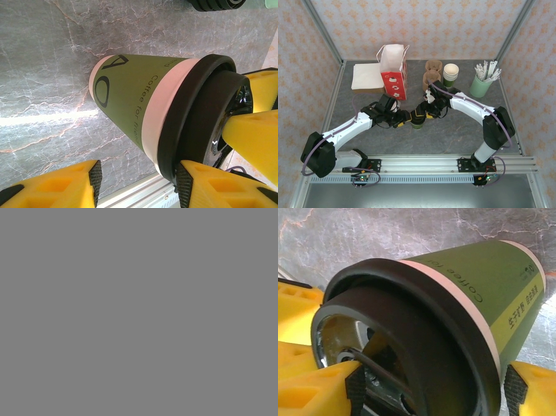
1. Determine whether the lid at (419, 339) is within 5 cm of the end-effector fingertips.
yes
